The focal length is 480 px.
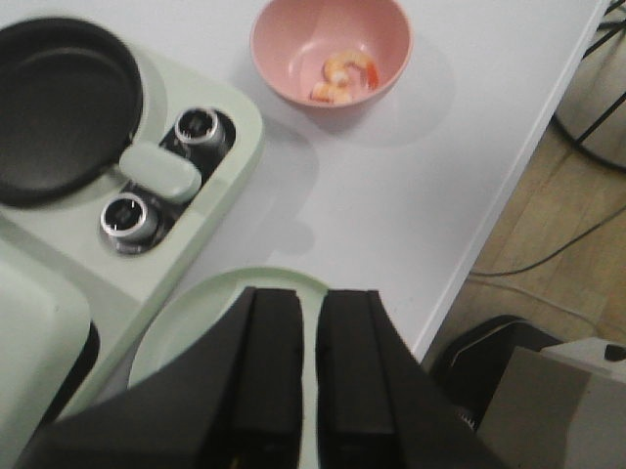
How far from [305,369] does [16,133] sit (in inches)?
11.54

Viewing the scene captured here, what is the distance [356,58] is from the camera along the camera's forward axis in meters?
0.443

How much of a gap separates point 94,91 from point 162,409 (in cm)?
38.2

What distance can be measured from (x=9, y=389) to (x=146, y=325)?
0.107 meters

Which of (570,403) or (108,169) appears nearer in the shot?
(108,169)

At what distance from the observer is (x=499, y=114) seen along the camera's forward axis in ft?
1.405

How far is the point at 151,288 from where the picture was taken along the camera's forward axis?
0.330 m

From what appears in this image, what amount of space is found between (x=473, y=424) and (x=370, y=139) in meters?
0.727

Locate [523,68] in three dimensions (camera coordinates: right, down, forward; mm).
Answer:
(192, -132, 443)

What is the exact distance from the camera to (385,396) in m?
0.078

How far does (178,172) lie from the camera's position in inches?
12.24

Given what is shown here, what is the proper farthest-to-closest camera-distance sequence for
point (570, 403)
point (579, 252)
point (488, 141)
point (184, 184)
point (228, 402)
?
1. point (579, 252)
2. point (570, 403)
3. point (488, 141)
4. point (184, 184)
5. point (228, 402)

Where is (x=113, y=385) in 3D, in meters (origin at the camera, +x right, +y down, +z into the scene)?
(-0.151, 0.131, 0.365)

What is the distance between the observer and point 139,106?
0.375 meters

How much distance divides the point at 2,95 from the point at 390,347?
1.399 ft

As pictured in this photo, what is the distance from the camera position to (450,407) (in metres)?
0.076

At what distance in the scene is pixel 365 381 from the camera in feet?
0.265

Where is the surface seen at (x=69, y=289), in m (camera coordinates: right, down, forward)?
(-0.141, 0.045, 0.280)

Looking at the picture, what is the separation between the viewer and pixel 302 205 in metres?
0.409

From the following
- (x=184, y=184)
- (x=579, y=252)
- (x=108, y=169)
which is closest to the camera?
(x=184, y=184)

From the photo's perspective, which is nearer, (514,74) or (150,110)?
(150,110)

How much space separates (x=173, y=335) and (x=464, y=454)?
0.333 m

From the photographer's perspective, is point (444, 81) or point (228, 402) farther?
point (444, 81)
